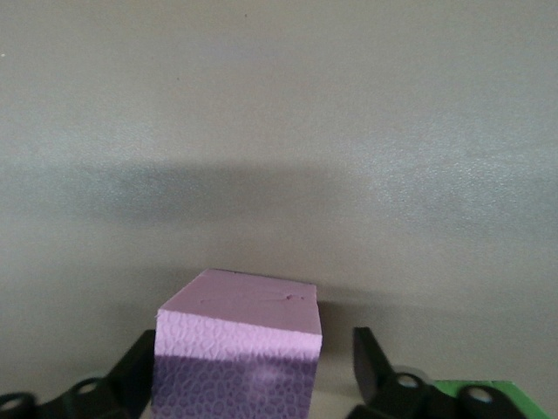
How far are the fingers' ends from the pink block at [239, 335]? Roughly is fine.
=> 0.05 m, roughly.
